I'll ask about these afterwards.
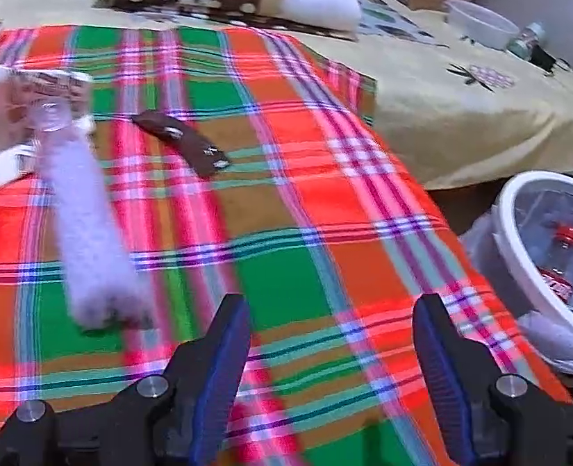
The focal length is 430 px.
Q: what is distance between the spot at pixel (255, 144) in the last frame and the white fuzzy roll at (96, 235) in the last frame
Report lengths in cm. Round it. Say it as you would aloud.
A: fifteen centimetres
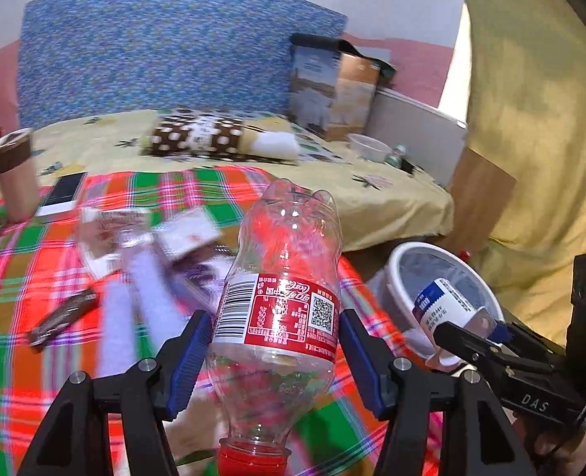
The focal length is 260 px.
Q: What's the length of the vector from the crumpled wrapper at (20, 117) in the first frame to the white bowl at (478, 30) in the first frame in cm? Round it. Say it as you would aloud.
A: one hundred fourteen centimetres
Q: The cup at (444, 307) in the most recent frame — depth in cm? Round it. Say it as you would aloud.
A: seventeen centimetres
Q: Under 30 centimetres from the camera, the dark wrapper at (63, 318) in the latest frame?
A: yes
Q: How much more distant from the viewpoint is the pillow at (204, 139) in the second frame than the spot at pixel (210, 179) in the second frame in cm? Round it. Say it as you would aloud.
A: twenty-nine centimetres
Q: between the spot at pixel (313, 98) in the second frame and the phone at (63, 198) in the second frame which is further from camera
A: the spot at pixel (313, 98) in the second frame
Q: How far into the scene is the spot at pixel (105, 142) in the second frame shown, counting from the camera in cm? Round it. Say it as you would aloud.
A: seventy centimetres
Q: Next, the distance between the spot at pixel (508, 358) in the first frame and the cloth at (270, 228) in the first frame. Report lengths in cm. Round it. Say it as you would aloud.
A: fifteen centimetres
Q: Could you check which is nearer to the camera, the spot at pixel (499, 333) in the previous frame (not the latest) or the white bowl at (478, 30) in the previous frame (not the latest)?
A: the spot at pixel (499, 333) in the previous frame (not the latest)
